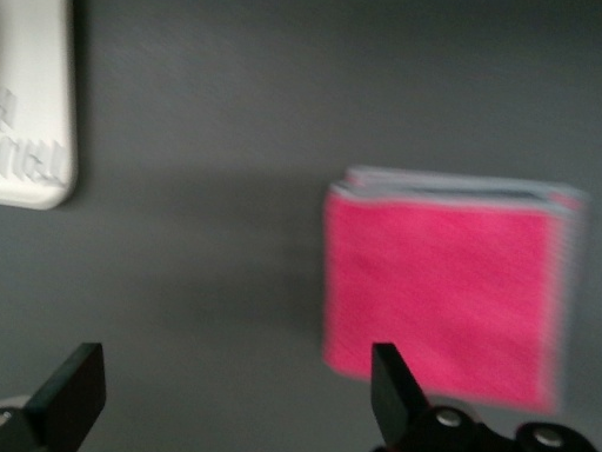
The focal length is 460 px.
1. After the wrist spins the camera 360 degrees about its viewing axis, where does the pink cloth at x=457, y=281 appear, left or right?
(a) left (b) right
b
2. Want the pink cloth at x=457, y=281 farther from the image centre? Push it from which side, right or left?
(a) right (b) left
b
